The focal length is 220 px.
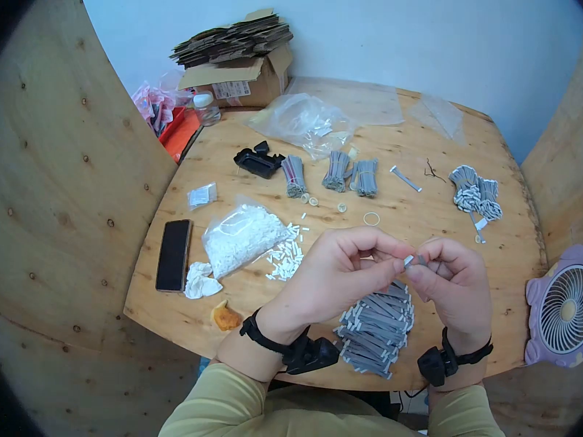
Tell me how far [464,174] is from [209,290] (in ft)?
2.03

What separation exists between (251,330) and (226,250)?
0.688 ft

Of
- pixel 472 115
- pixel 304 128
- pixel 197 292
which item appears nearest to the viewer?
pixel 197 292

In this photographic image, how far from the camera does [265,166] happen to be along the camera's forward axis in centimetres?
52.0

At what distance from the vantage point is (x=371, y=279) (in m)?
0.16

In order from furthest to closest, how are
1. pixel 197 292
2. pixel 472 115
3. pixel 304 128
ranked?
pixel 472 115, pixel 304 128, pixel 197 292

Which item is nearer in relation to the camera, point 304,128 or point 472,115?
point 304,128

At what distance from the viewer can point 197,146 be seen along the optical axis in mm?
609

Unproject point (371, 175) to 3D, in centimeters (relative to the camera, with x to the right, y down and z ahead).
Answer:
(16.7, -8.9, 44.3)

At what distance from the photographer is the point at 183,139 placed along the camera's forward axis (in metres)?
0.62

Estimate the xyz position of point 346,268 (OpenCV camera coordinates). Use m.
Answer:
(0.043, 0.040, 0.172)

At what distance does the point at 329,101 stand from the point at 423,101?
35.3cm

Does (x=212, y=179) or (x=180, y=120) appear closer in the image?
(x=212, y=179)

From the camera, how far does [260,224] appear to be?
0.42 meters

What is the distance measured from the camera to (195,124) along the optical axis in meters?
0.66

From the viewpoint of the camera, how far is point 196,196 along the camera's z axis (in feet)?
1.64

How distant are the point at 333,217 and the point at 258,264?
0.572 feet

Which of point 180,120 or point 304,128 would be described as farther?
point 180,120

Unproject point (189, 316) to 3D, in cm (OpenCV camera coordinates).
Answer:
(-20.6, 19.6, 38.4)

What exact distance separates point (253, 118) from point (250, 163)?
19.4cm

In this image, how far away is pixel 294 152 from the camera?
1.786 ft

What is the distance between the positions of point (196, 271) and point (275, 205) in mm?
214

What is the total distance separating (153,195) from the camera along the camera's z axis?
0.51 meters
